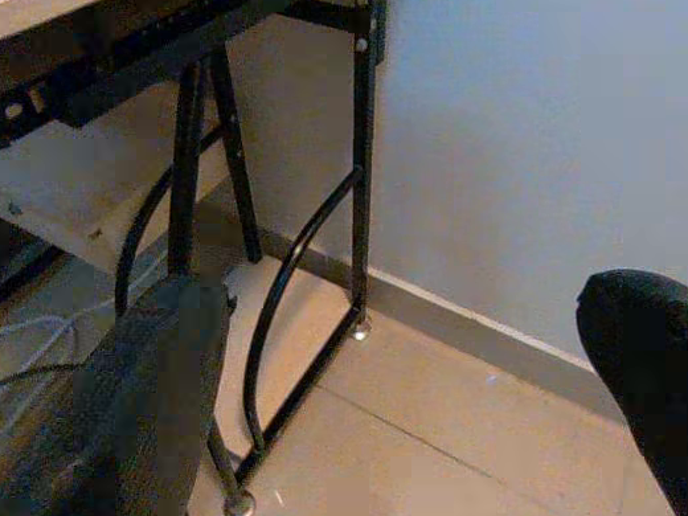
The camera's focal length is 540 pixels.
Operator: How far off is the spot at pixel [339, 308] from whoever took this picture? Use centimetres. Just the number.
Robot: 98.1
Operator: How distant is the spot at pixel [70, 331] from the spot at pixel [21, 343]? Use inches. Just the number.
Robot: 3.2
